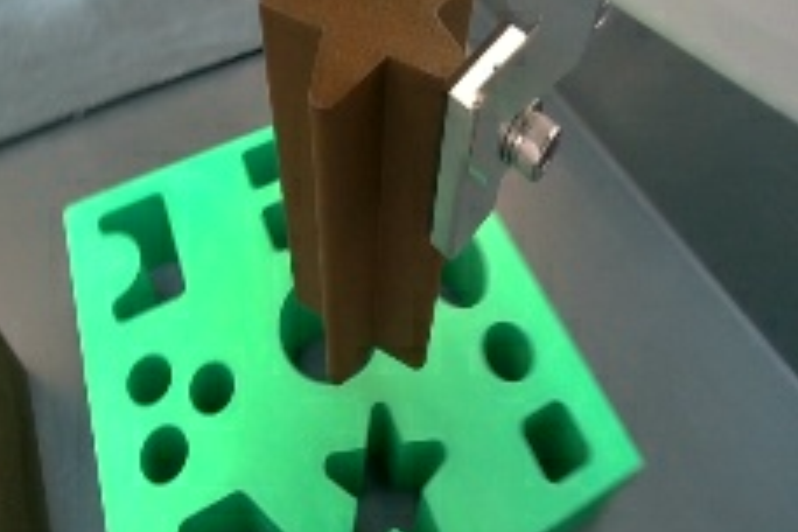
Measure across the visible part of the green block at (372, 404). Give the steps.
Actual span ≈ 24.0 cm
Opposite edges: (94, 444), (590, 373)
Span in pixels = √((590 − 94)² + (444 − 373)²) = 501 px
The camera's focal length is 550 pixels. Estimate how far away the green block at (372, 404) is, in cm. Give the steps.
Depth = focal length × actual span ÷ span in pixels = 550 × 24.0 ÷ 501 = 26.3 cm
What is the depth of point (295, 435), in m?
0.255
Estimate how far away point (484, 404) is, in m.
0.264
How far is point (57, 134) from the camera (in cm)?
41.5
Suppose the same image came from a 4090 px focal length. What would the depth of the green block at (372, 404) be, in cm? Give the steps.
Depth = focal length × actual span ÷ span in pixels = 4090 × 24.0 ÷ 501 = 195.9 cm
